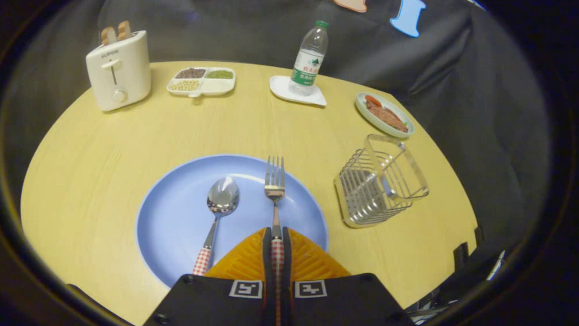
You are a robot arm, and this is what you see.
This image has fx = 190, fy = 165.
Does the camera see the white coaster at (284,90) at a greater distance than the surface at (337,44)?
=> No.
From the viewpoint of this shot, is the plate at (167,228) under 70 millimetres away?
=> No.
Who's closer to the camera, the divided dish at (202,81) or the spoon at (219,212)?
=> The spoon.
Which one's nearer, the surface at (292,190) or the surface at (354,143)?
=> The surface at (292,190).
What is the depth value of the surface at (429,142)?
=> 509 millimetres.
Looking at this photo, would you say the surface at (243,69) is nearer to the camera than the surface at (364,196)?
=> No.
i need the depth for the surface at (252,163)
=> 236 millimetres.
